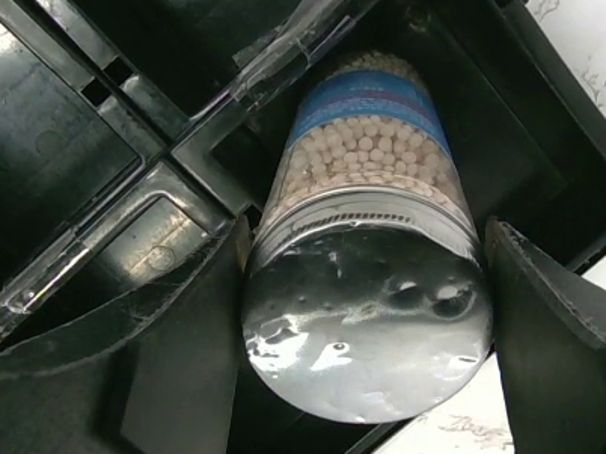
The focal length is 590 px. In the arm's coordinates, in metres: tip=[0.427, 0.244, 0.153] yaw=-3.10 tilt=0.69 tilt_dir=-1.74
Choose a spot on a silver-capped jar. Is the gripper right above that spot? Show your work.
Silver-capped jar: pixel (368, 317)
Where the gripper would land: (369, 236)
Gap right in the image ≈ -0.004 m
Gap up in the image ≈ -0.010 m
Image right, in the arm's axes = (cos(yaw), sin(yaw)) = (cos(-3.10), sin(-3.10)) = (-0.999, -0.042)
Image up, in the arm's axes = (-sin(yaw), cos(yaw)) = (0.042, -0.999)
Move = gap right * image right + gap up * image up = -0.004 * (-0.999, -0.042) + (-0.010) * (0.042, -0.999) = (0.004, 0.010) m
Target = tip + move = (0.427, 0.244) + (0.004, 0.010) = (0.431, 0.254) m
Length of the move = sqrt(0.004^2 + 0.010^2) = 0.011 m
Lined up (within 0.02 m)? 0.011 < 0.02, so yes
